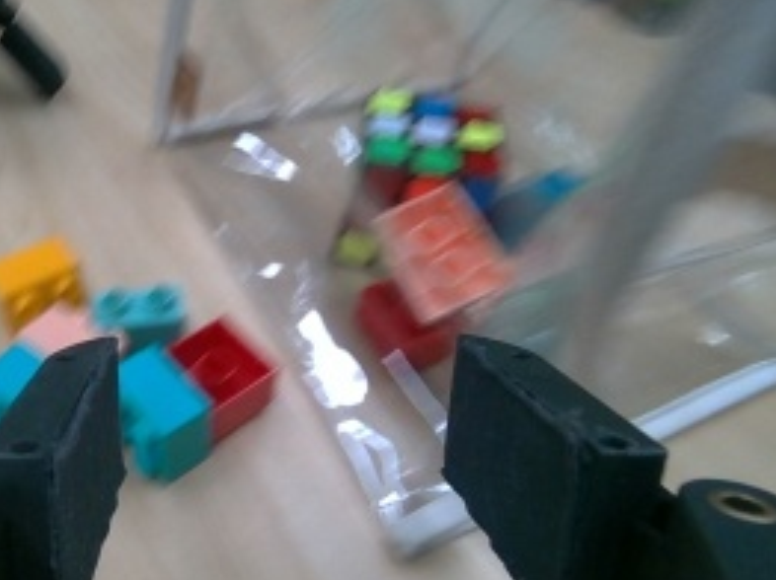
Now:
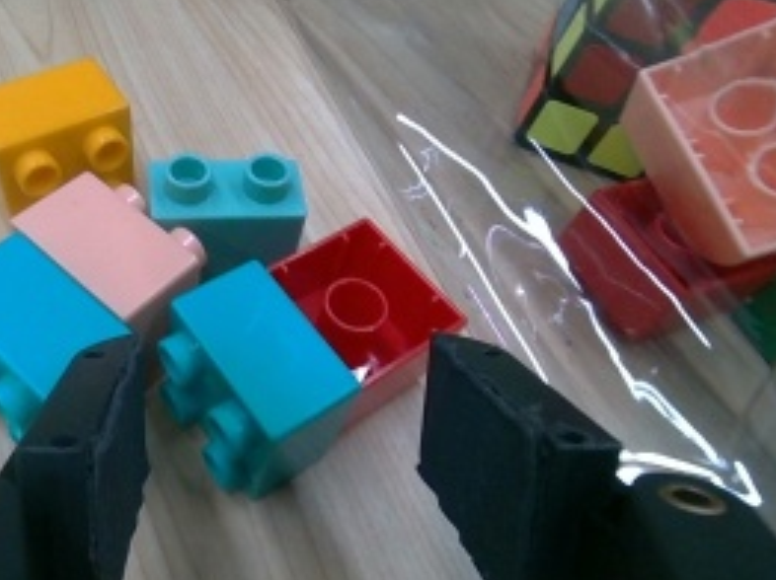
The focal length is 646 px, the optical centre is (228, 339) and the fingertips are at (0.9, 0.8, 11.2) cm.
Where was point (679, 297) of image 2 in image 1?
[403, 350]
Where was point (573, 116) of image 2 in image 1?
[361, 243]
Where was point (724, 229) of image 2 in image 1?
[422, 305]
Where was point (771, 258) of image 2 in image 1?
[447, 322]
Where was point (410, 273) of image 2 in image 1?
[244, 345]
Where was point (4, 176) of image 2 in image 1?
[8, 309]
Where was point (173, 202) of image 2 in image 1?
[108, 316]
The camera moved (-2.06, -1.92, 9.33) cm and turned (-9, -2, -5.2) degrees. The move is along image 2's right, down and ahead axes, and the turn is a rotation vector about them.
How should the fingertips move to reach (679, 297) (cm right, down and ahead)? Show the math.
Same point in image 1: (403, 350)
Lens distortion: small
Corrected for the turn = (403, 350) rotated by (9, 2, 5.2) degrees = (432, 265)
Shift in x = 432 - 679 = -247 px
Pixels from centre = 432 - 228 = 204 px
Depth = (focal length * move right - pixels from centre * move ahead) / shift = (646 * (-2.06) - 204 * 9.33) / (-247) = (-1330.76 - 1903.32) / (-247) = -3234.08 / (-247) = 13.1 cm
Right of the camera = (x - centre x) * depth / focal length = (679 - 228) * 13.1 / 646 = 9.1 cm
Down from the camera = (y - centre y) * depth / focal length = (297 - 339) * 13.1 / 646 = -0.9 cm
From the fingertips = (right, down, depth) - fingertips = (9.1, -0.9, 13.1) - (0.9, 0.8, 11.2) = (8.2, -1.7, 1.9) cm
If I closed now, would that point be between the fingertips? no
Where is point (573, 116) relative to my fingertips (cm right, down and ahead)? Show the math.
Same point in image 1: (361, 243)
Lens distortion: small
Corrected for the turn = (361, 243) rotated by (9, 2, 5.2) degrees = (403, 149)
Shift in x = 403 - 573 = -170 px
Pixels from centre = 403 - 228 = 175 px
Depth = (focal length * move right - pixels from centre * move ahead) / shift = (646 * (-2.06) - 175 * 9.33) / (-170) = (-1330.76 - 1632.75) / (-170) = -2963.51 / (-170) = 17.4 cm
Right of the camera = (x - centre x) * depth / focal length = (573 - 228) * 17.4 / 646 = 9.3 cm
Down from the camera = (y - centre y) * depth / focal length = (116 - 339) * 17.4 / 646 = -6.0 cm
From the fingertips = (right, down, depth) - fingertips = (9.3, -6.0, 17.4) - (0.9, 0.8, 11.2) = (8.4, -6.8, 6.2) cm
If I closed now, would that point be between the fingertips? no
